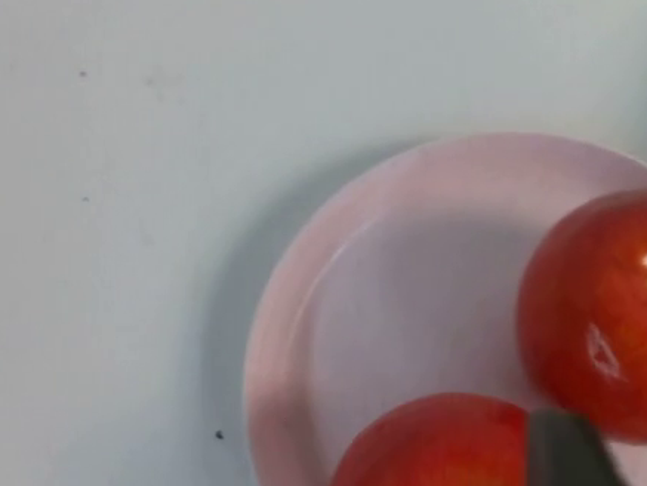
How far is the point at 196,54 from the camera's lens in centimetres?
36.8

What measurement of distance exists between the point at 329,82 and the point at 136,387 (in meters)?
0.140

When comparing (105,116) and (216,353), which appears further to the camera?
(105,116)

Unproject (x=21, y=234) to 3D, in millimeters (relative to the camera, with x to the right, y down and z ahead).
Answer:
(-114, -3, 347)

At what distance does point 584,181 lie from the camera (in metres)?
0.327

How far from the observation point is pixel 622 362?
24.5 centimetres

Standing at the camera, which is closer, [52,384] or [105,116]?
[52,384]

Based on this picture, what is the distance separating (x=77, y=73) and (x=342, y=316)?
0.148 metres

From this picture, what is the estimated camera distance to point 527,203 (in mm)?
331

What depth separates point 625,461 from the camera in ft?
0.988

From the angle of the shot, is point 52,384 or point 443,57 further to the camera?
point 443,57

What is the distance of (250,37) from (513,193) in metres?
0.124

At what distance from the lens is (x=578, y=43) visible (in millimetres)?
357

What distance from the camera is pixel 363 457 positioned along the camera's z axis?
25.1cm

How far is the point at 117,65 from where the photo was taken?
1.209 feet

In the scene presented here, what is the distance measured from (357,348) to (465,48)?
0.130m

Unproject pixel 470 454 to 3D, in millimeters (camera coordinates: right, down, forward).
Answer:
(39, 56, 234)

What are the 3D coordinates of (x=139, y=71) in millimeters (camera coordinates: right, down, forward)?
(-73, -68, 367)

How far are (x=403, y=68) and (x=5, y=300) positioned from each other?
0.577ft

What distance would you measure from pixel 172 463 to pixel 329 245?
9.5cm

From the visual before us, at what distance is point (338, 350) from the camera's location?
32.0 centimetres
